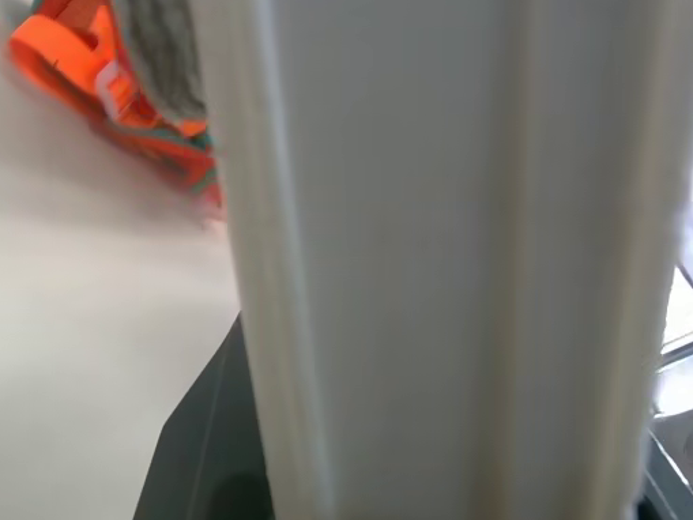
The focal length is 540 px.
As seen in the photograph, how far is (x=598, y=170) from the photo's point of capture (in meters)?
0.051

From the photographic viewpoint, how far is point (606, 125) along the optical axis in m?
0.049

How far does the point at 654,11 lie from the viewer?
0.151ft

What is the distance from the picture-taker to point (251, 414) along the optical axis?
6.2cm

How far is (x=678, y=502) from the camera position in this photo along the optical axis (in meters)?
0.066

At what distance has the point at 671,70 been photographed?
48 millimetres

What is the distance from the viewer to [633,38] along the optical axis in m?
0.047
